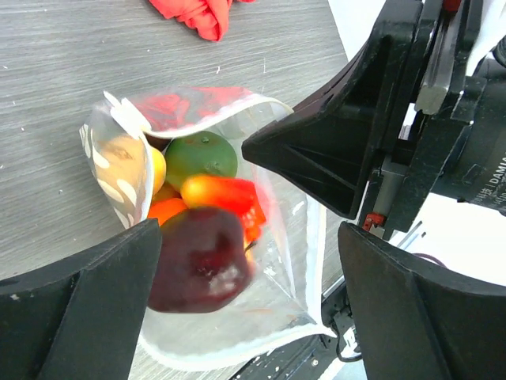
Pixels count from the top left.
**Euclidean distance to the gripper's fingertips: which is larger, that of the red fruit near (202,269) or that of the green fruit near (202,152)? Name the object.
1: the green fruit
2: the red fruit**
1: the green fruit

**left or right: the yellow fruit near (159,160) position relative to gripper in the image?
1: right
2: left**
2: left

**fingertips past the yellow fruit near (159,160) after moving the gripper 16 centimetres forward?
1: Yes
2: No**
1: Yes

